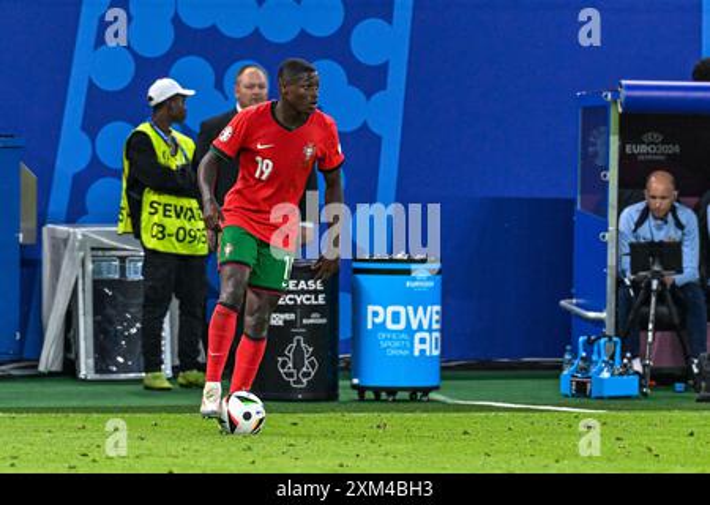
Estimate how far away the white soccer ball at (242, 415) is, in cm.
1179.7
